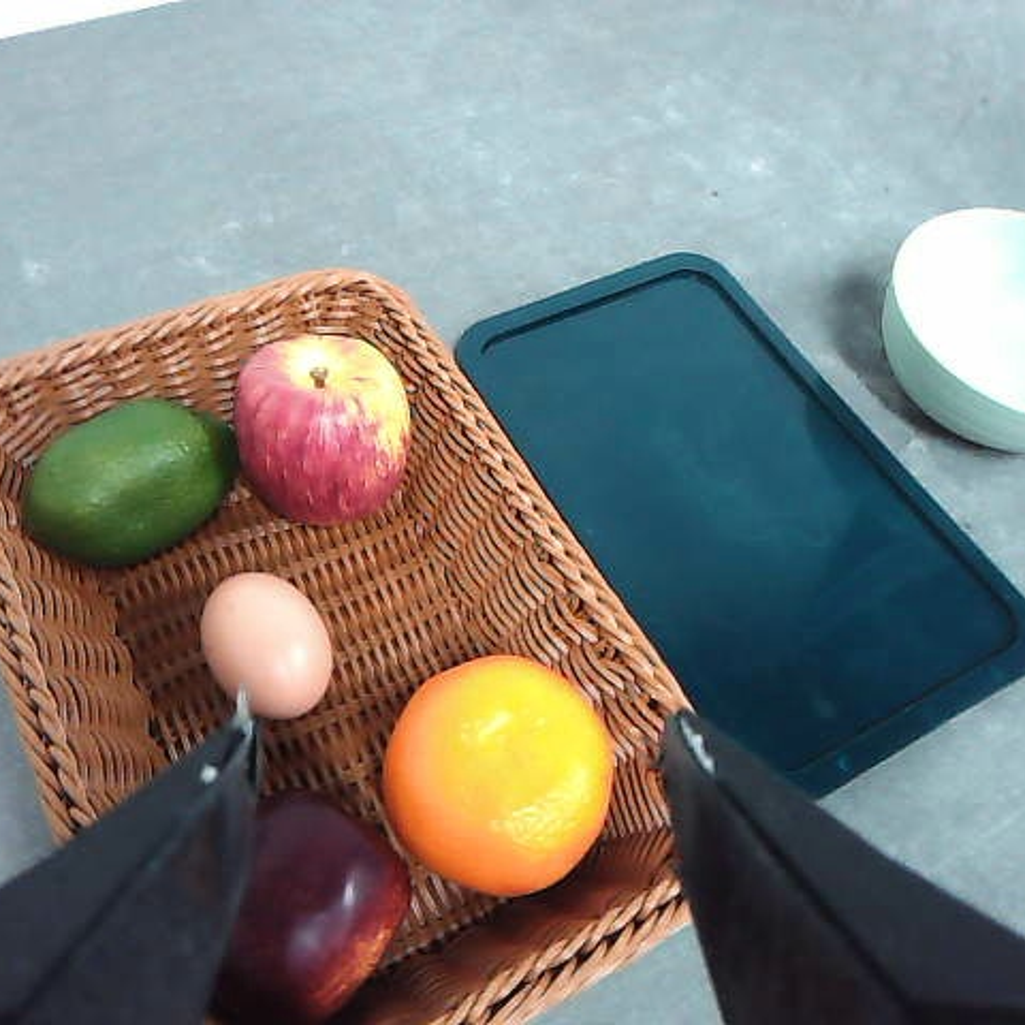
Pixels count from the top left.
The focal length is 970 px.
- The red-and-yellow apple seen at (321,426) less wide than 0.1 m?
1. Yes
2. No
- 1. Yes
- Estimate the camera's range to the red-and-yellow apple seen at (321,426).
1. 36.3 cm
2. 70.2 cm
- 1. 36.3 cm
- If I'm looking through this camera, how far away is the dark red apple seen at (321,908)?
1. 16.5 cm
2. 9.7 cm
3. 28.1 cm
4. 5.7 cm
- 3. 28.1 cm
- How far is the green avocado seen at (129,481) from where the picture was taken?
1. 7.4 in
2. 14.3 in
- 2. 14.3 in
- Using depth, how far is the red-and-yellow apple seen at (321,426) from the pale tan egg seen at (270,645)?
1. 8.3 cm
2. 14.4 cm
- 1. 8.3 cm
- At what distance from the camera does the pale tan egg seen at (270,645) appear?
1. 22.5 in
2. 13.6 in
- 2. 13.6 in
